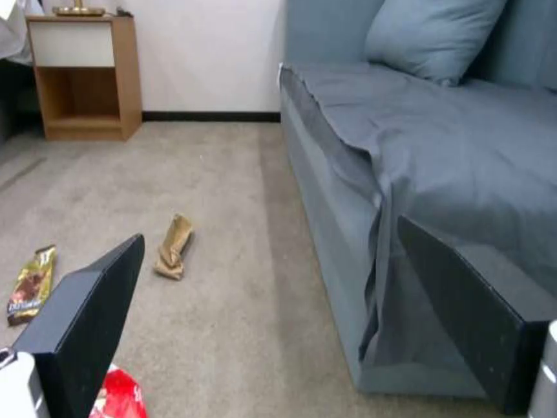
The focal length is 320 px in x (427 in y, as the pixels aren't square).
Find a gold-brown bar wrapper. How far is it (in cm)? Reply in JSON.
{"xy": [31, 284], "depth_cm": 71.8}
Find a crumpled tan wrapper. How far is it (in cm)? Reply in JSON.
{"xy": [174, 245], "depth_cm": 81.8}
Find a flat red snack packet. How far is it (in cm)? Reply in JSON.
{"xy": [118, 408], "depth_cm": 47.6}
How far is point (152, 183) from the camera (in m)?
1.196
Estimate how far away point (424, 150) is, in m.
0.462
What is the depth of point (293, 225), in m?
0.969
